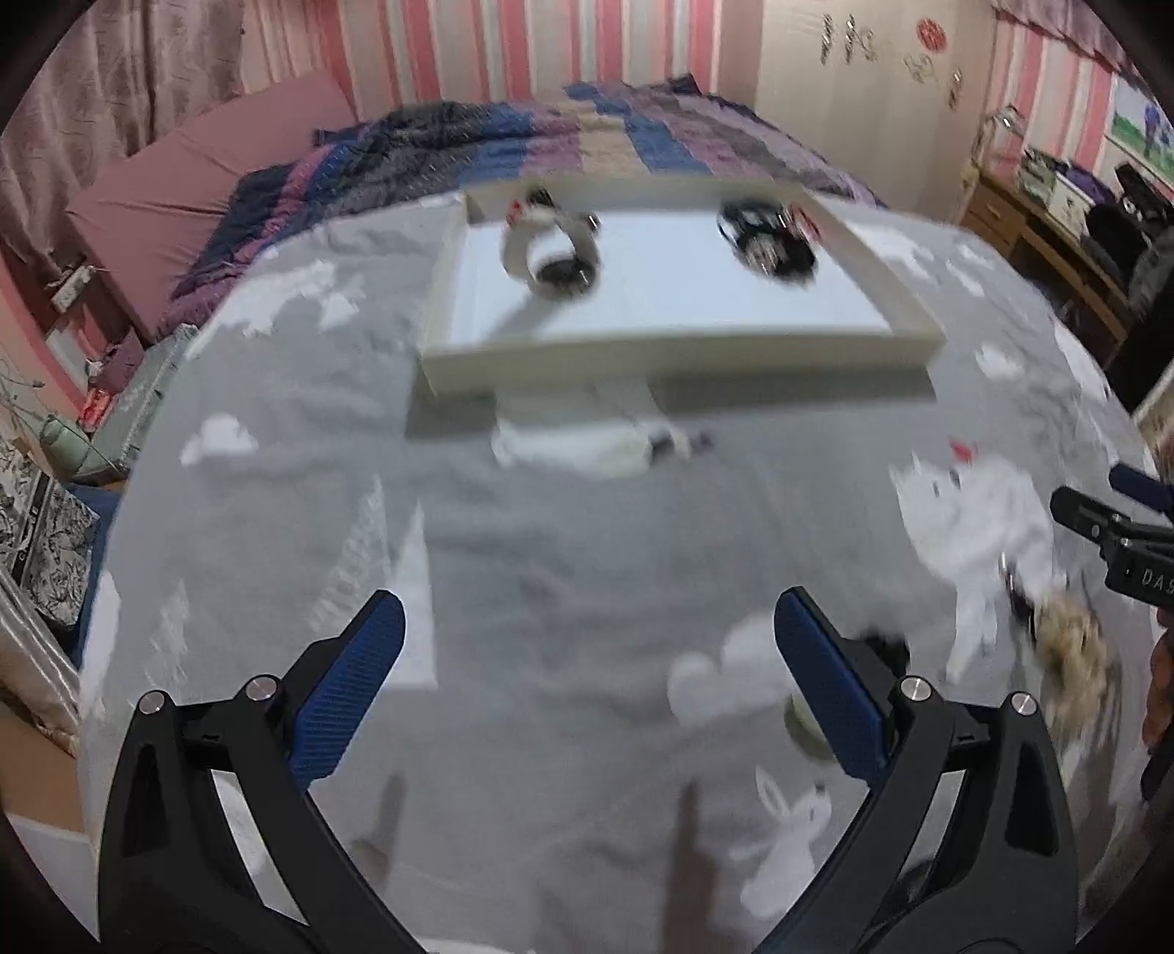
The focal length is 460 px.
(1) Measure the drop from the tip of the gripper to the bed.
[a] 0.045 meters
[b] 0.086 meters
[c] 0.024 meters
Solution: a
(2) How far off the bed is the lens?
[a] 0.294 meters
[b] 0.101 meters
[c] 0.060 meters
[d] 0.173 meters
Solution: d
